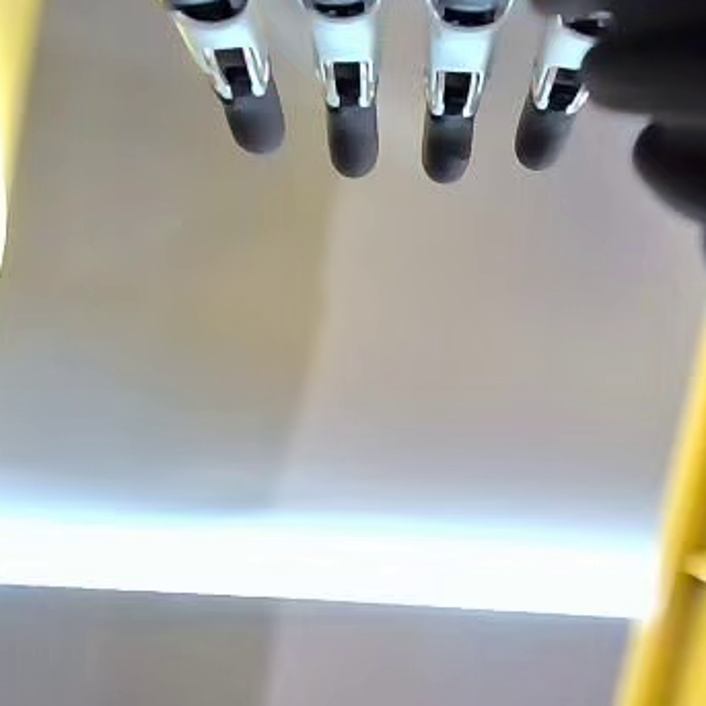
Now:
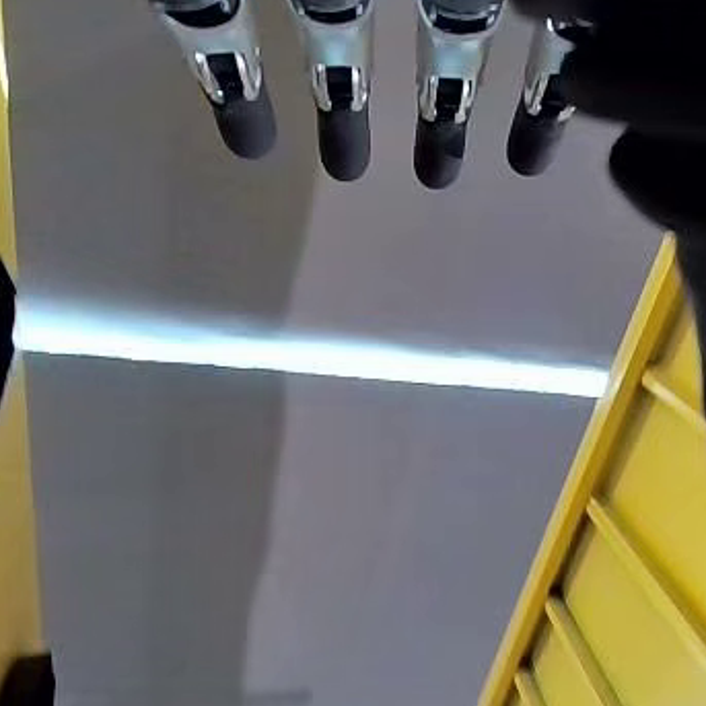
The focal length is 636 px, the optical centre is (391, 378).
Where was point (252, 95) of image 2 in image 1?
on the gripper
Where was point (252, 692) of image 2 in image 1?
out of view
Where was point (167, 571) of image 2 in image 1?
out of view
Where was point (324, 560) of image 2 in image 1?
out of view
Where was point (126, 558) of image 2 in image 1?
out of view
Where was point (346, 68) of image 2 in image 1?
on the gripper
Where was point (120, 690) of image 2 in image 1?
out of view
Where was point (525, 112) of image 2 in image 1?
on the gripper
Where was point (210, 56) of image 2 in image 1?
on the gripper
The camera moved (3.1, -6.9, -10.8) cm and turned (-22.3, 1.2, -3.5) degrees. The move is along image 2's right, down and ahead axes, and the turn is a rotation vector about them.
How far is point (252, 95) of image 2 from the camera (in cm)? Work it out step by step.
Match in image 1: it moves with the camera, so can't triangulate
Estimated depth ≈ 15.5 cm
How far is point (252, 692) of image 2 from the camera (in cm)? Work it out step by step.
Match in image 1: out of view, so can't triangulate
Estimated depth ≈ 122.0 cm
